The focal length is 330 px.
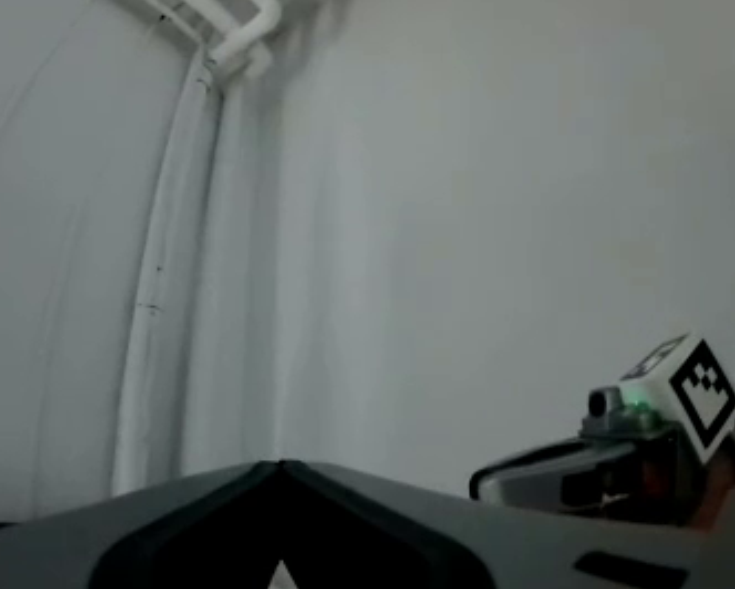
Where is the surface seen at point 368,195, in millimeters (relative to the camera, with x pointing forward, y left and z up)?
(1140, -11, 336)

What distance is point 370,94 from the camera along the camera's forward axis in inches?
50.48

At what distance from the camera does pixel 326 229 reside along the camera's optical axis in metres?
1.165

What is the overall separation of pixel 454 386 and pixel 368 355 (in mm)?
256

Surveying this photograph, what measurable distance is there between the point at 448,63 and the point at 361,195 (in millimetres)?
644

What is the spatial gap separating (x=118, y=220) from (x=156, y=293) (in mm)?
268

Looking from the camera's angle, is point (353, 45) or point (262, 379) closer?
point (262, 379)

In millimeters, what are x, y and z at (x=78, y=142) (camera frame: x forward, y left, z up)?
(695, 811, 470)

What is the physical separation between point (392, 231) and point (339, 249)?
0.612 feet

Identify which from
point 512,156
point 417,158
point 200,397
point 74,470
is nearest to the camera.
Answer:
point 74,470

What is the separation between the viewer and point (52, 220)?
60.9cm

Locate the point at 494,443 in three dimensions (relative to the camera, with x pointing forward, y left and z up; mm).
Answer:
(788, -322, -356)

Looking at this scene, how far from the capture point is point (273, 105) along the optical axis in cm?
151.9

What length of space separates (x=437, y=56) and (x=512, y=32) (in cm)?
30.5

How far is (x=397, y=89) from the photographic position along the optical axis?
123.5cm

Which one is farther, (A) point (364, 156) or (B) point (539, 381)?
(A) point (364, 156)

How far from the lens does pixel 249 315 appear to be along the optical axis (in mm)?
1180

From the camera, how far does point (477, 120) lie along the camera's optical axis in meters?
1.066

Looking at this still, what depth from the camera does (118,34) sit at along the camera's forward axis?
2.772 ft

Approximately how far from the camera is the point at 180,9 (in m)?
1.020

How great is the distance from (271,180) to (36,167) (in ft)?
2.972

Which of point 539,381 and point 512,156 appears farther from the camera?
point 512,156

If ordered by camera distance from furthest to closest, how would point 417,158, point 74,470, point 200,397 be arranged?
point 417,158 → point 200,397 → point 74,470
